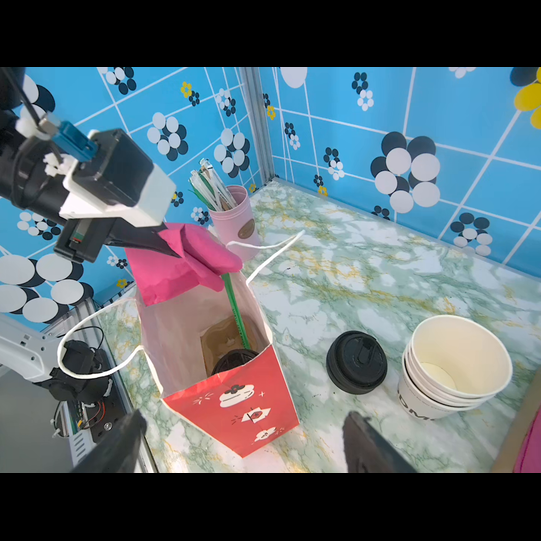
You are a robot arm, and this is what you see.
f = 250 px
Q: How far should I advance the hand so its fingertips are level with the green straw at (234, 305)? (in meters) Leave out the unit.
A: 0.29
